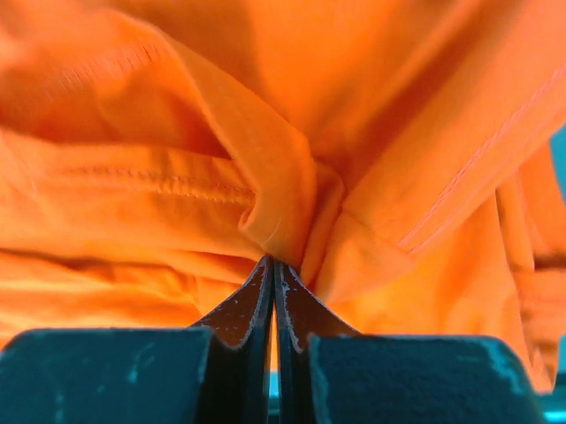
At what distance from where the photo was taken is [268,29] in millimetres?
136

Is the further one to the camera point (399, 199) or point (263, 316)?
point (399, 199)

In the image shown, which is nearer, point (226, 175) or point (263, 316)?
point (263, 316)

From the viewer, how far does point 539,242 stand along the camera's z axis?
0.177 metres

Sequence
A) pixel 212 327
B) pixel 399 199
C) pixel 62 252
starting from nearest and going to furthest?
1. pixel 212 327
2. pixel 399 199
3. pixel 62 252

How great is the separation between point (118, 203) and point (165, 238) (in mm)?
25

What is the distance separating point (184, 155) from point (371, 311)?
5.18 inches

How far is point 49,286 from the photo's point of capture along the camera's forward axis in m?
0.191

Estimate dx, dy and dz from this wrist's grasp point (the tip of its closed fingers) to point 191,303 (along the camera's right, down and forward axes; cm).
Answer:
(-4.7, 2.9, 4.2)

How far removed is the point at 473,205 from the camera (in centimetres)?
12.5

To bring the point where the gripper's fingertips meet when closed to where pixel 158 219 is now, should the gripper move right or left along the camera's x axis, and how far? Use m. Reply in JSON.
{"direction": "left", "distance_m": 0.050}

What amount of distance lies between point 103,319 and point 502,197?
215mm

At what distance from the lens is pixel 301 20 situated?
0.135 metres

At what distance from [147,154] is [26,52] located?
57 mm

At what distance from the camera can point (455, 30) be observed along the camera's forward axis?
12.3cm

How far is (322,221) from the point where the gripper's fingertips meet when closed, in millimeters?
28

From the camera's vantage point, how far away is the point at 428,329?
0.631ft

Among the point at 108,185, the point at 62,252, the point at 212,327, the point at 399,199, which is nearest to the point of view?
the point at 212,327

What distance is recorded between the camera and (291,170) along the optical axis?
14.3 cm

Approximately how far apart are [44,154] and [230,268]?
0.306 feet

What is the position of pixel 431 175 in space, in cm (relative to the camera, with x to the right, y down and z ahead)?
(5.2, -1.4, 12.1)

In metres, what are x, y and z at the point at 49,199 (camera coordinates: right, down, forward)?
(-0.106, -0.007, 0.156)

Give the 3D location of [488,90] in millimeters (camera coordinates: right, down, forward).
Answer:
(67, -40, 111)

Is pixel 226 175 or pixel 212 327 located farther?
pixel 226 175

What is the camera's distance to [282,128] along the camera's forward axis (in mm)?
144

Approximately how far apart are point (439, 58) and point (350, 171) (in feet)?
0.183

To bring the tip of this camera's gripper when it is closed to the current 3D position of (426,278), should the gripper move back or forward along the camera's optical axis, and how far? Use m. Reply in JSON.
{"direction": "forward", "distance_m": 0.031}
